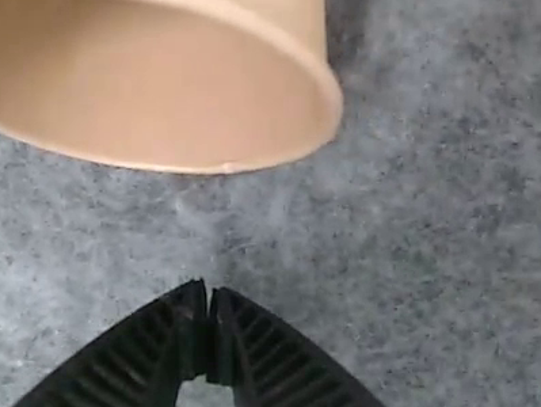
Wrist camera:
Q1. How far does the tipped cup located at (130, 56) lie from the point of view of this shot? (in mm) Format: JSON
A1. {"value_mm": 145}

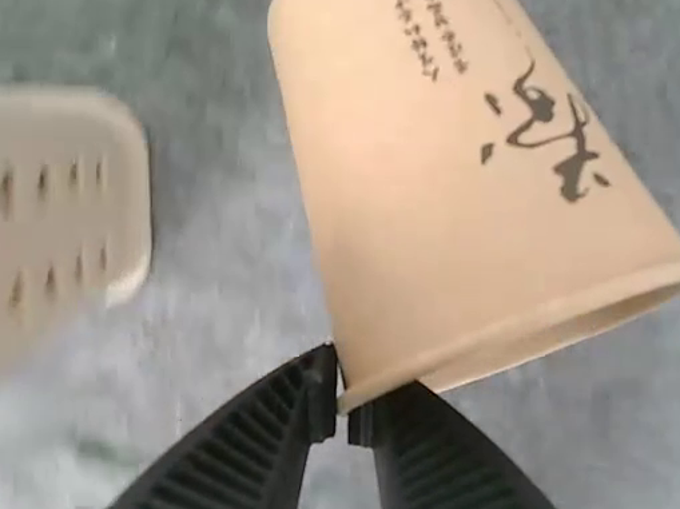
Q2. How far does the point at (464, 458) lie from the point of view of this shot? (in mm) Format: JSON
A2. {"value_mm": 94}

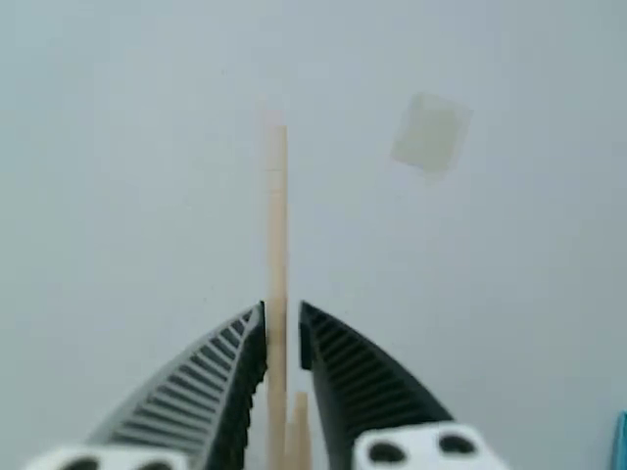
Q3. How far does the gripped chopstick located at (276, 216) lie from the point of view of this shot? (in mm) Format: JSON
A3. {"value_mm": 358}

